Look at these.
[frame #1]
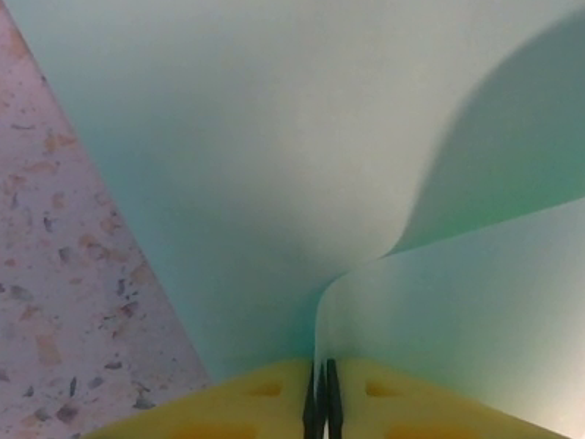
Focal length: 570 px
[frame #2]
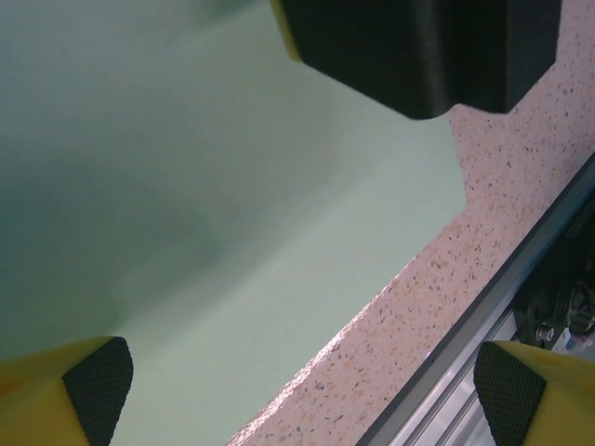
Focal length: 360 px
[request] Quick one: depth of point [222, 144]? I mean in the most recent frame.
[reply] Roughly 0.113 m.
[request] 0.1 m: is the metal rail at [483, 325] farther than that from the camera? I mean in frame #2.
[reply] yes
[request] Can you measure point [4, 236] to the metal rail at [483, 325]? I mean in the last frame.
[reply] The distance is about 0.243 m.
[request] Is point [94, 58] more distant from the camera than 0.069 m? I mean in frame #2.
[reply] yes
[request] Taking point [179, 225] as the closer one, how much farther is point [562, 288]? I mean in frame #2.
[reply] By about 0.147 m.
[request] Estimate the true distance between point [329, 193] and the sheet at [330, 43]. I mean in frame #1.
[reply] Roughly 0.022 m in a straight line.
